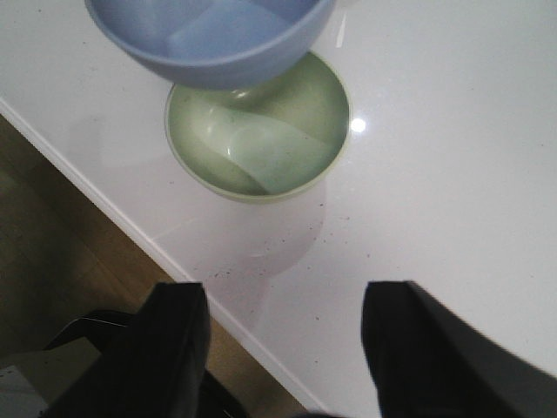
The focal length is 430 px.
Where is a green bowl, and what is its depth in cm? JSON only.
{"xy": [259, 143], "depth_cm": 35.2}
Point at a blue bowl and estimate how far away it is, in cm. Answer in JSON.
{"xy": [202, 43], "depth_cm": 30.3}
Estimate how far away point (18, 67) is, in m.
0.40
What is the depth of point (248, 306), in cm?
31.9
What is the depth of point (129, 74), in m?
0.40
